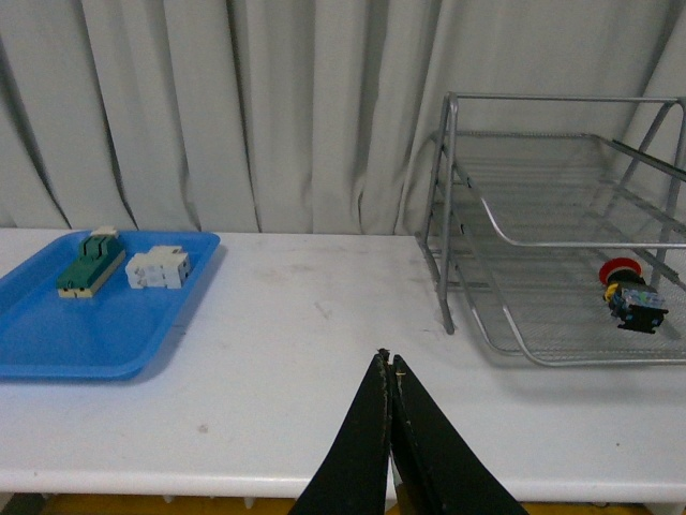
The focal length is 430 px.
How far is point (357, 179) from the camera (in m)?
0.690
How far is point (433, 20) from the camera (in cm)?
55.6
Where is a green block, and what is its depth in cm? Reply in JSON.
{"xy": [91, 264], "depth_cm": 59.5}
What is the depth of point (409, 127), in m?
0.630
